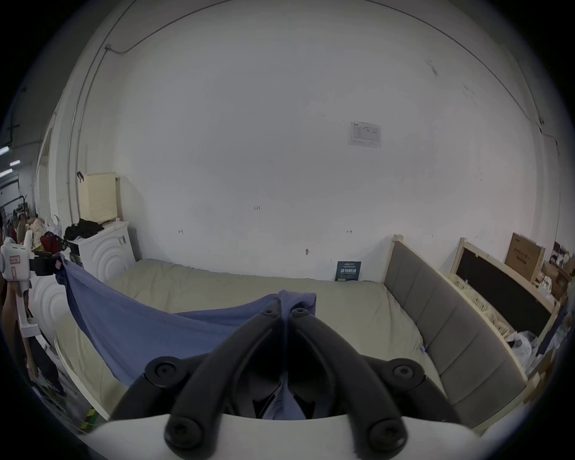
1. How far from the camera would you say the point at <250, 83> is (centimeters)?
85.3 centimeters
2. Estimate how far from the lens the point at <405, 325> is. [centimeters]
61.5 centimeters
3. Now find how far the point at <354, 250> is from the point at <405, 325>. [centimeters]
60.9 centimeters
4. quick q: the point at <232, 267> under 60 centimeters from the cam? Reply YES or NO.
NO
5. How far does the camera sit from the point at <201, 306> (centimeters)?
79.0 centimeters
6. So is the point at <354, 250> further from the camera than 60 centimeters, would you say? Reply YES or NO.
YES
